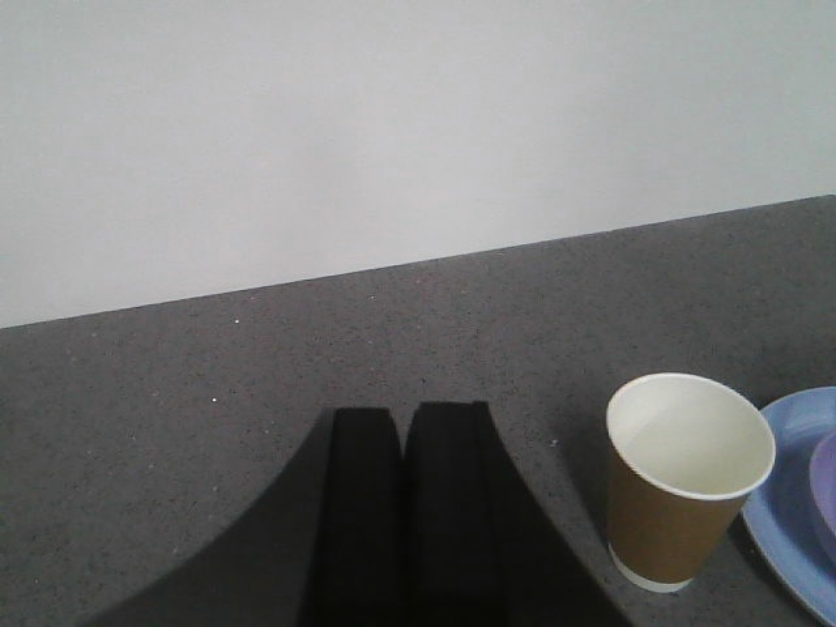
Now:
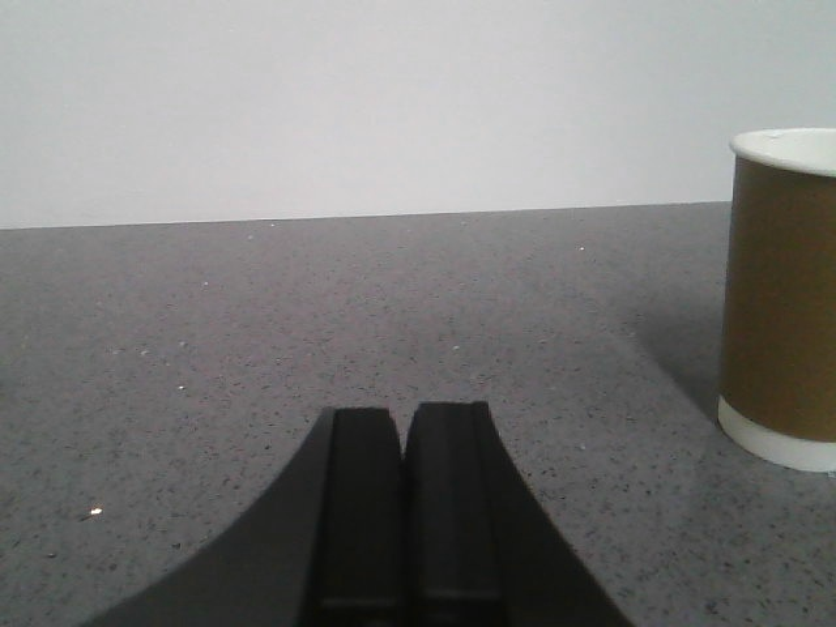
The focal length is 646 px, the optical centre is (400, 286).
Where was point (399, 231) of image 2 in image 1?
[361, 299]
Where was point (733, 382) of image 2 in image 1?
[615, 537]
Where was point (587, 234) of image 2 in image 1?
[521, 290]
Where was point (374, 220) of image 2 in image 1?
[337, 279]
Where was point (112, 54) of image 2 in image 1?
[76, 177]
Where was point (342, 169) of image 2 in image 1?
[304, 240]
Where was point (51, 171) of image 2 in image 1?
[38, 275]
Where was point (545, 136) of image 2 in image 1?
[481, 194]
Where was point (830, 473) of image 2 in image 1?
[673, 592]
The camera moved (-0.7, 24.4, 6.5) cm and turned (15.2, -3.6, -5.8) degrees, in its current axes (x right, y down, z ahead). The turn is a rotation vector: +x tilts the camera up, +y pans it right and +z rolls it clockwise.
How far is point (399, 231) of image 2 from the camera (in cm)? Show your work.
Match in image 1: (361, 299)
Lens distortion: small
With the camera's turn undone = (361, 299) rotated by (-15.2, 3.6, 5.8) degrees = (391, 473)
Disparity in y = 473 − 231 = 242 px
Pixels from centre = 473 − 286 = 187 px
Depth = (focal length × move down − pixels from centre × move ahead) / disparity = (646 × 24.4 − 187 × 6.5) / 242 = (15762.4 − 1215.5) / 242 = 14546.9 / 242 = 60.1 cm
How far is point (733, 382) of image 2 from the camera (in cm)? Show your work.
Match in image 1: (615, 537)
Lens distortion: small
With the camera's turn undone = (615, 537) rotated by (-15.2, 3.6, 5.8) degrees = (660, 801)
Disparity in y = 801 − 382 = 419 px
Pixels from centre = 801 − 286 = 515 px
Depth = (focal length × move down − pixels from centre × move ahead) / disparity = (646 × 24.4 − 515 × 6.5) / 419 = (15762.4 − 3347.5) / 419 = 12414.9 / 419 = 29.6 cm
